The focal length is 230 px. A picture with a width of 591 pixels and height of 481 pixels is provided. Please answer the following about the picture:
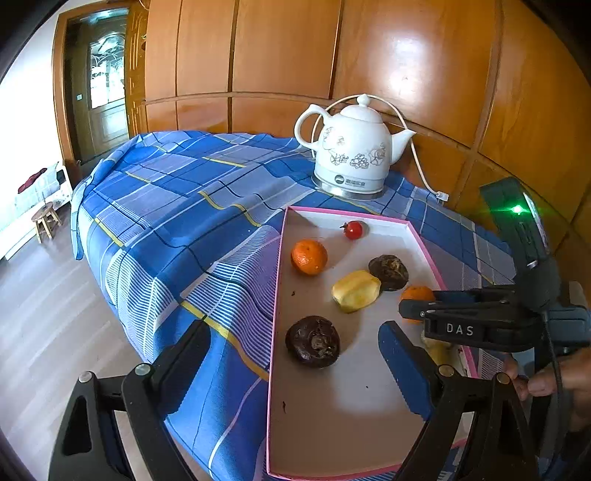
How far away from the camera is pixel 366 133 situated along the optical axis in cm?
33.6

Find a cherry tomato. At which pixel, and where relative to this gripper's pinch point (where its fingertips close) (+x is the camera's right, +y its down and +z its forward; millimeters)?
[352,229], offset (79, -73, 167)

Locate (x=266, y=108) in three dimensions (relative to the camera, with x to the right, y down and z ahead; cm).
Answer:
(-8.6, -47.2, 60.1)

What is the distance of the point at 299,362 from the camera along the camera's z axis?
0.17 metres

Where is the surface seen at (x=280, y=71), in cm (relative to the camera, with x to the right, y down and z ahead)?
(-3.8, -54.4, 49.7)

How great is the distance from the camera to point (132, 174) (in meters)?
0.45

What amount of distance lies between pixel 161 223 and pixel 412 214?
433 millimetres

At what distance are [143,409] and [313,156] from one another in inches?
23.23

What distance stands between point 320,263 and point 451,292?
0.474ft

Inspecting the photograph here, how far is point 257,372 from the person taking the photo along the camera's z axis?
17.2cm

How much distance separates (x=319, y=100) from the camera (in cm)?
51.1

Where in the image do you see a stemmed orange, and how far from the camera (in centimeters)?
(415,293), 20.4 centimeters

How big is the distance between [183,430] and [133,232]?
28.5cm

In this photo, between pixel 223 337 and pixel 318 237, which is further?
pixel 318 237

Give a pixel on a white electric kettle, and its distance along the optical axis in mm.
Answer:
(351, 149), 350 mm

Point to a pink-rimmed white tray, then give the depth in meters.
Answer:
[360,388], 0.164 meters

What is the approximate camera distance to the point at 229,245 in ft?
0.92

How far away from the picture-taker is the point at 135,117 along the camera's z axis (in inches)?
61.83

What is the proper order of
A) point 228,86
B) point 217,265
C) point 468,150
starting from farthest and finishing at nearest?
point 228,86, point 468,150, point 217,265

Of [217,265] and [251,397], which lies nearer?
[251,397]

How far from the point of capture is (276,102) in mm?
574
